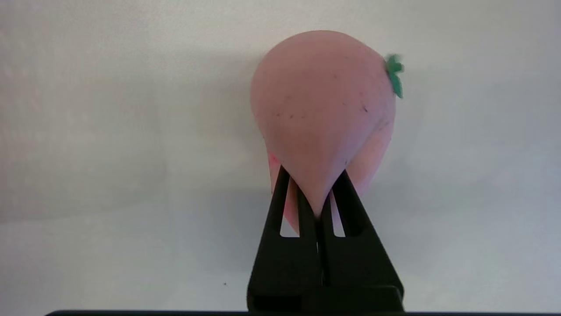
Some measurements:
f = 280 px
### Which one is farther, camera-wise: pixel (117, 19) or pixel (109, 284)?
pixel (109, 284)

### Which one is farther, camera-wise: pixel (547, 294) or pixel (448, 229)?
pixel (547, 294)

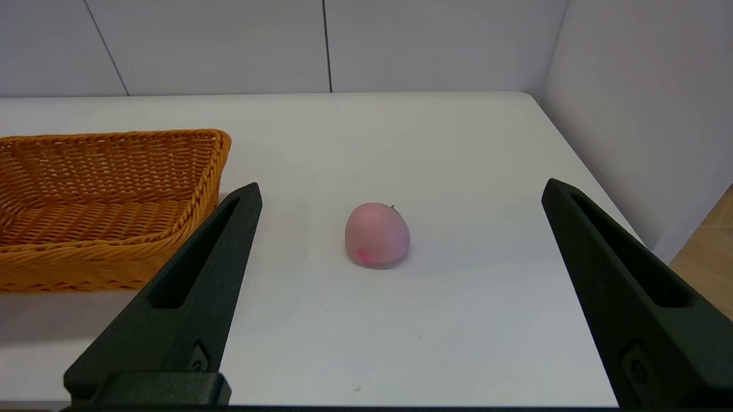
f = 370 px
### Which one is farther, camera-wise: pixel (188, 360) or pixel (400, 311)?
pixel (400, 311)

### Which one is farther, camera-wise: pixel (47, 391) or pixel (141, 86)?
pixel (141, 86)

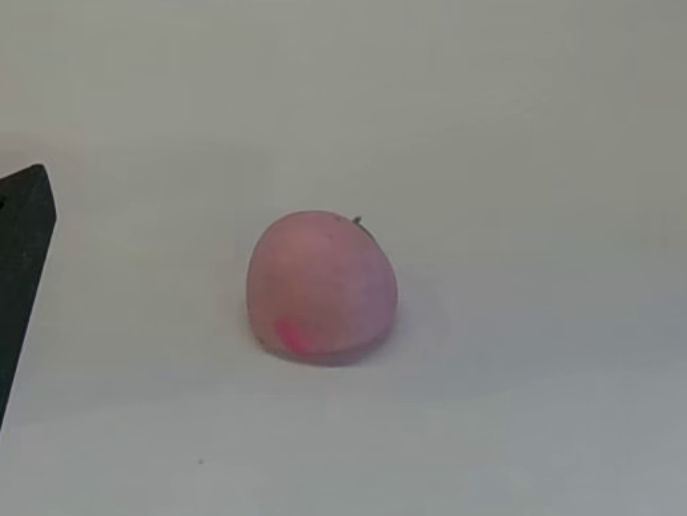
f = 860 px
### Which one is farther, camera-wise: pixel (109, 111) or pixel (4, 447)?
pixel (109, 111)

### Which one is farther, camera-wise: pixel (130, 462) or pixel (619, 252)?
pixel (619, 252)

